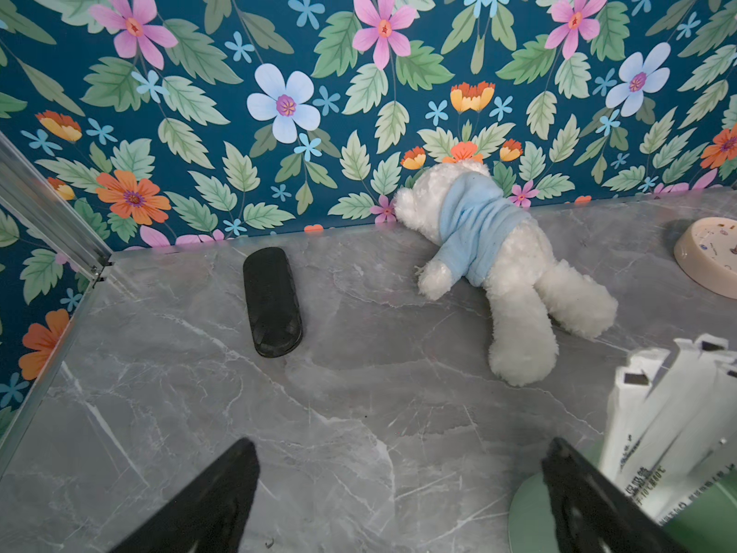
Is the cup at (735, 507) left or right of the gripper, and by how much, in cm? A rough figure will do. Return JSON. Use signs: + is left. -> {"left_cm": -18}
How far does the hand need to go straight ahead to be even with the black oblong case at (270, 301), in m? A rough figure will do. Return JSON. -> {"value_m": 0.27}
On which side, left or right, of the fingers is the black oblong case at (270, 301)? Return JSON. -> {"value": "left"}
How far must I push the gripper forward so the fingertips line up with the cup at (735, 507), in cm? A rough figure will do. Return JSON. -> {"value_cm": 4}
